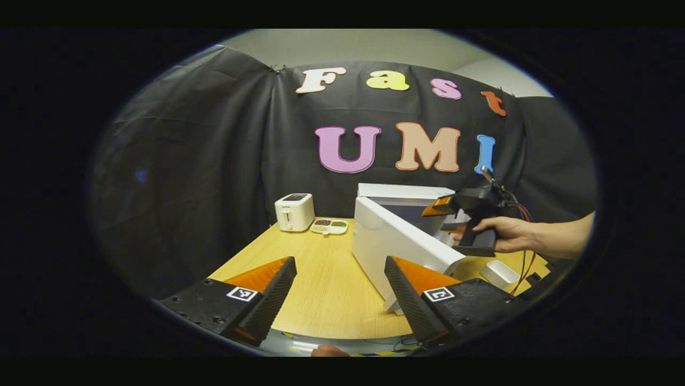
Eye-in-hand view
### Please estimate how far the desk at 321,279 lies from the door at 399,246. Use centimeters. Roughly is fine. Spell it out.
twenty-six centimetres

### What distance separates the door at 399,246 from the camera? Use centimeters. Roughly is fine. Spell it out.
twenty-six centimetres

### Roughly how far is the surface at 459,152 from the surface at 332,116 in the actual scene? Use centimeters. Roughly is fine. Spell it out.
sixty-nine centimetres

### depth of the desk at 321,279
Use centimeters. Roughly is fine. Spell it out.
forty-one centimetres

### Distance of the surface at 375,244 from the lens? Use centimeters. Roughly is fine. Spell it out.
thirty-six centimetres

